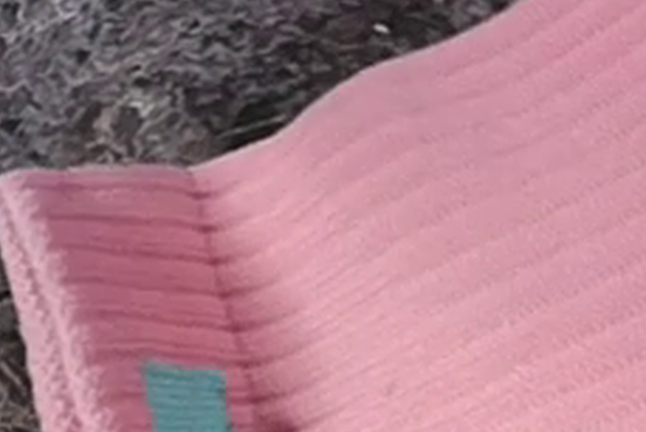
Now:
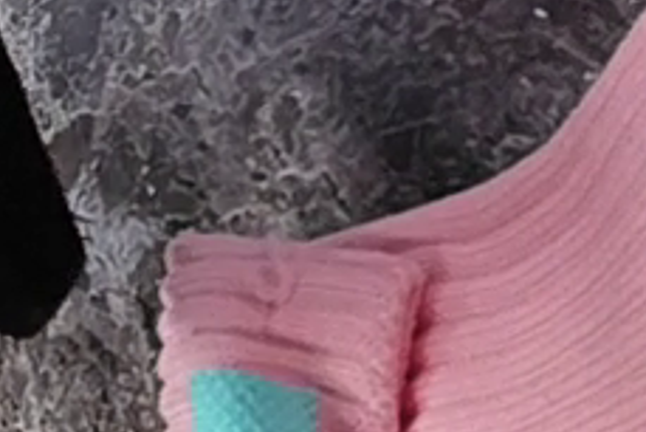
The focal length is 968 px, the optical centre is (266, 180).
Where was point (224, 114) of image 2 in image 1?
[57, 126]
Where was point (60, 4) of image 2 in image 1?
out of view
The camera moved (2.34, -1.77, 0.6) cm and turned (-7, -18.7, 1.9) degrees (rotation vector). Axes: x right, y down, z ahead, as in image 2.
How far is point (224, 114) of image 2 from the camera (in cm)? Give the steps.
In image 1: (57, 126)
Lens distortion: small
Without the rotation = (57, 126) rotated by (7, 18.7, -1.9) degrees = (373, 9)
Disparity in x = 373 - 224 = 149 px
Pixels from centre = 373 - 266 = 107 px
Depth = (focal length * move right - pixels from centre * move ahead) / disparity = (968 * 2.34 - 107 * 0.6) / 149 = (2265.12 - 64.2) / 149 = 2200.92 / 149 = 14.8 cm
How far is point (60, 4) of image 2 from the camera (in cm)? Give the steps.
In image 1: out of view, so can't triangulate
Depth ≈ 20.6 cm
